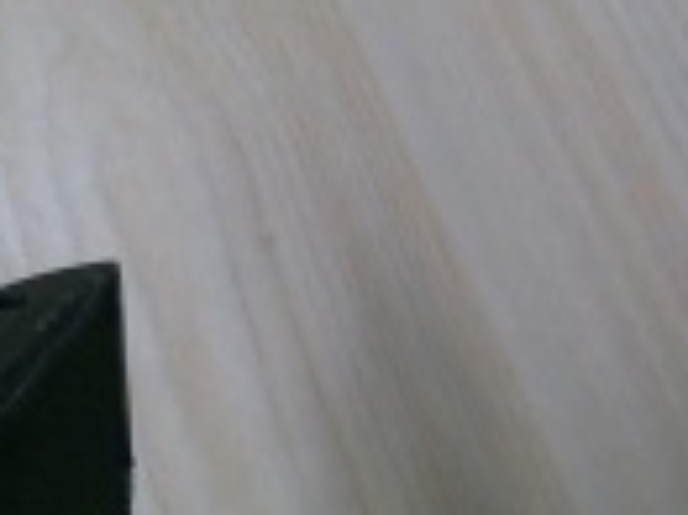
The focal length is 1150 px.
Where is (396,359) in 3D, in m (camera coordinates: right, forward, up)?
(0.007, 0.144, -0.013)

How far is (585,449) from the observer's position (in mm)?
138

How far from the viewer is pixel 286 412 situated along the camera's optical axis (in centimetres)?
14.5

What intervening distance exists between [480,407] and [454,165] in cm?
3.2

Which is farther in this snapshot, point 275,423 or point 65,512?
point 275,423

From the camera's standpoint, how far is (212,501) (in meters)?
0.144

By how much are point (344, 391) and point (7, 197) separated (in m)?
0.053

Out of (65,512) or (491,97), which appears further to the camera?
(491,97)

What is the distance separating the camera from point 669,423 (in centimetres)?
13.7

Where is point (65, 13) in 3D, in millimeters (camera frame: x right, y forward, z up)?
(-38, 163, 34)

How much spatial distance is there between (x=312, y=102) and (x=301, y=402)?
1.57 inches

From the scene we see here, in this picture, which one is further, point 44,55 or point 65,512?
point 44,55

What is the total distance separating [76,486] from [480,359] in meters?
0.067

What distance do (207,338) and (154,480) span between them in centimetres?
1.9

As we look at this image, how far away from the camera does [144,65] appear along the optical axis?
159mm

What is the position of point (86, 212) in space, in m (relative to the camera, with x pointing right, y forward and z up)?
(-0.034, 0.156, 0.006)

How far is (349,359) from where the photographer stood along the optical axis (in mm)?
145

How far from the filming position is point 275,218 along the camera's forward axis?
15.1 cm

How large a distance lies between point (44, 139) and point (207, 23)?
2.7 centimetres

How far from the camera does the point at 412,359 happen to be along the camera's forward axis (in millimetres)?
144

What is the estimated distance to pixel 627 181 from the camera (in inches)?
5.68
